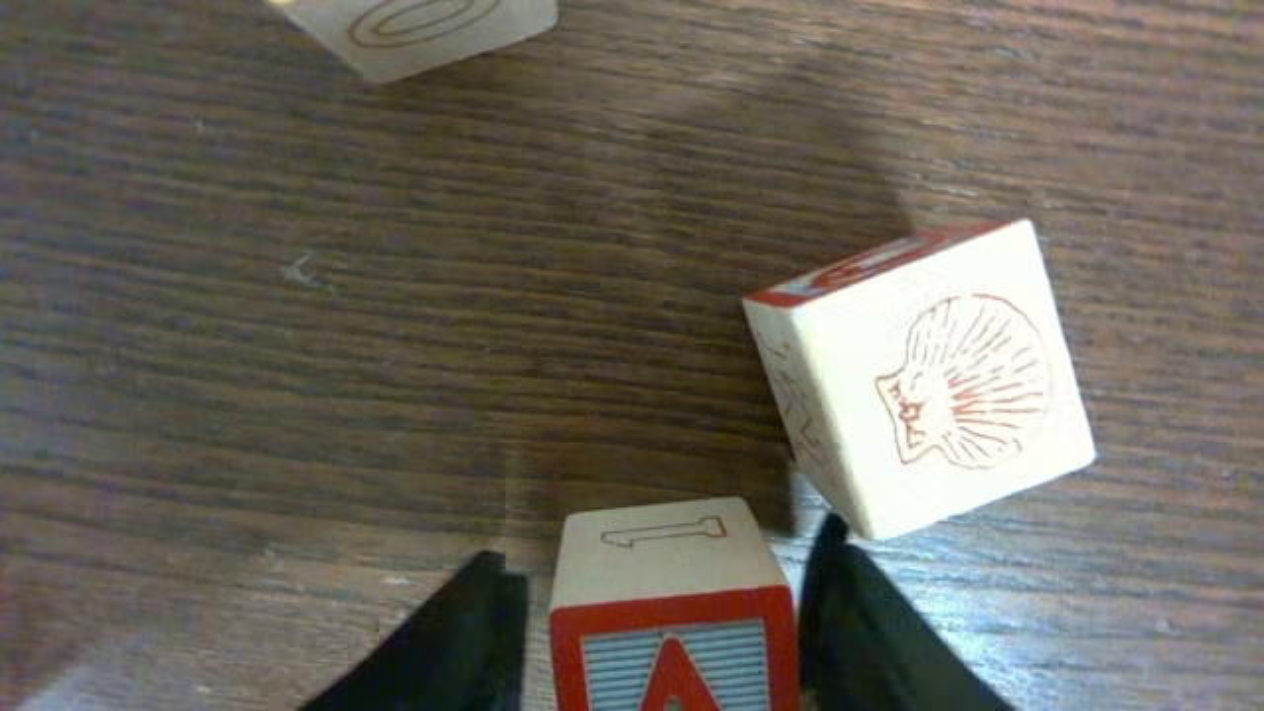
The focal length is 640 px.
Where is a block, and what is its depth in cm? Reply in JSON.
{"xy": [674, 601], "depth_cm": 7.7}
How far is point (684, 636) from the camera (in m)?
0.077
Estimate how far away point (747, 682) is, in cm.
7.8
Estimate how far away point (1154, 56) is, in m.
0.103
